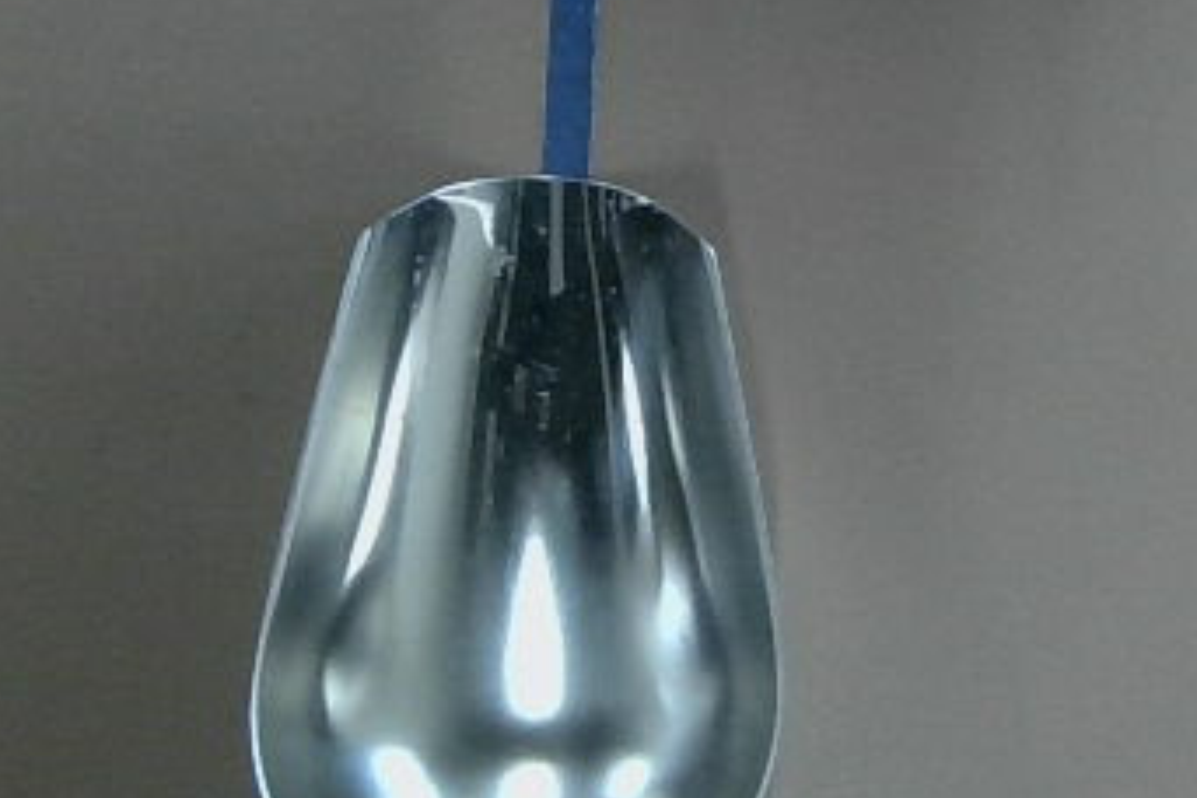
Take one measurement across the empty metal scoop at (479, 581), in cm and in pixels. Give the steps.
Real span ≈ 9.4 cm
Edges: (274, 581), (768, 581)
Span in the image = 768 − 274 = 494 px
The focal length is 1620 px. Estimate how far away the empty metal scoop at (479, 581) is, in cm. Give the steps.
Depth = focal length × real span ÷ span in the image = 1620 × 9.4 ÷ 494 = 30.8 cm
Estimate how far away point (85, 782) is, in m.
0.331
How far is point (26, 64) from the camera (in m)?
0.331
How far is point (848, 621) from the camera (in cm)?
33.9
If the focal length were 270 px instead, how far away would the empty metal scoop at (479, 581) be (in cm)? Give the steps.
Depth = focal length × real span ÷ span in the image = 270 × 9.4 ÷ 494 = 5.1 cm
